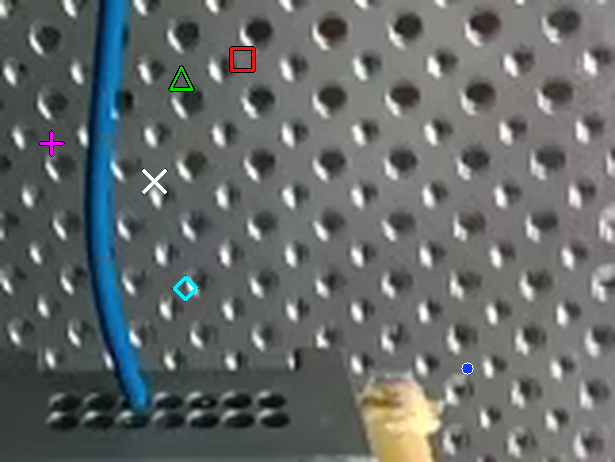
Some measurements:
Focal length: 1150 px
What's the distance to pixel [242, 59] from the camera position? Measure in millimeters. 320 mm.
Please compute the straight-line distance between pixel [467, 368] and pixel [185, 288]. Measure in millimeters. 91 mm.
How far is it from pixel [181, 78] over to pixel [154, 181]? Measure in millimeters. 34 mm.
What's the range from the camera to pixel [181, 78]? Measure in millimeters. 322 mm.
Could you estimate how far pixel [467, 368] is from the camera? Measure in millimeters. 366 mm.
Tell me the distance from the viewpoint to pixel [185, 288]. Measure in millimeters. 355 mm.
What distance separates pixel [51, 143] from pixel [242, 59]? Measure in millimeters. 62 mm.
